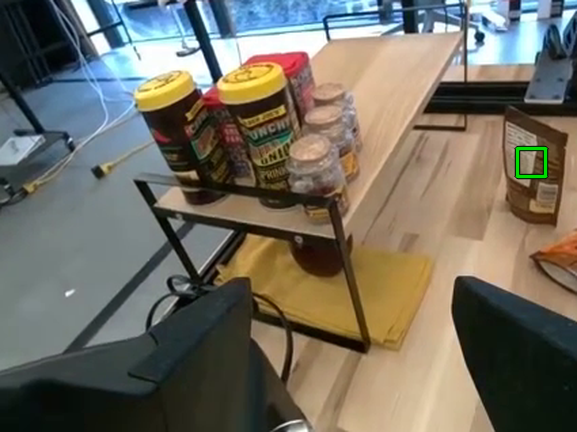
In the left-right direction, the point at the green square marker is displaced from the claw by 219 millimeters right.
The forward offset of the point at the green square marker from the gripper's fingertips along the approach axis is 346 millimeters.
